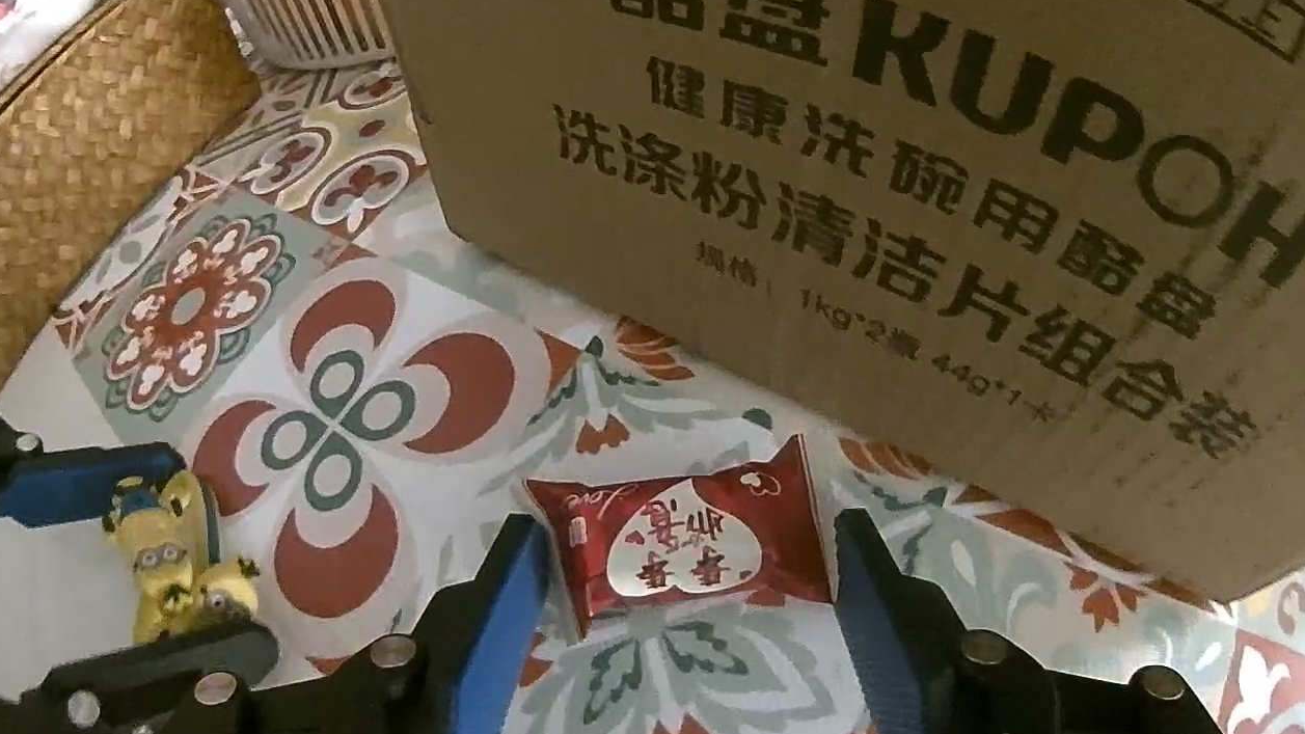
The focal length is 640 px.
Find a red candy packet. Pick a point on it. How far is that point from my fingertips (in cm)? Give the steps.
Where the fingertips would meet: at (689, 536), depth ≈ 12.9 cm
Red candy packet: at (688, 547), depth ≈ 10.8 cm
Ahead = object depth - fingertip depth = 10.8 - 12.9 = -2.1 cm
Right of the fingertips ≈ 0.0 cm
Down from the fingertips ≈ -0.4 cm
Total distance = sqrt(ahead^2 + right^2 + down^2) = sqrt((-2.1)^2 + 0.0^2 + (-0.4)^2) = 2.1 cm
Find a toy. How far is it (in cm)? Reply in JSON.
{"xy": [168, 542], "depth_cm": 10.0}
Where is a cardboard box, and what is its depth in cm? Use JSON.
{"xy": [938, 81], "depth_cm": 6.8}
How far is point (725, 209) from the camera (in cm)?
10.6
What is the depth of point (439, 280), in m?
0.171
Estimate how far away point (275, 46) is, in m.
0.239
